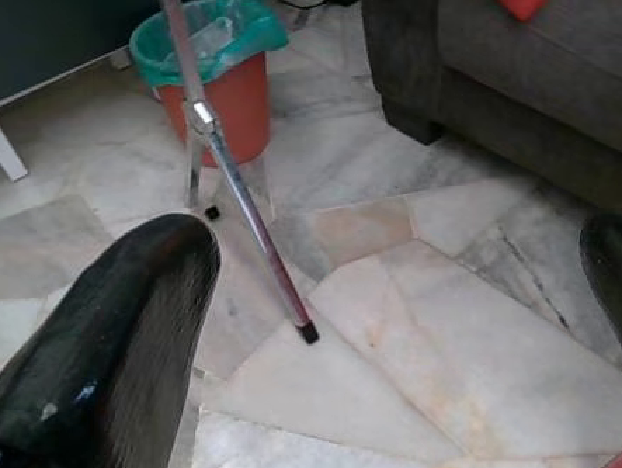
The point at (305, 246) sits 40.1 inches from the camera.
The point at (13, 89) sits 41.5 inches from the camera.
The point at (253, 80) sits 41.7 inches from the camera.
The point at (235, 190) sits 31.8 inches from the camera.
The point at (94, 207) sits 45.1 inches from the camera.
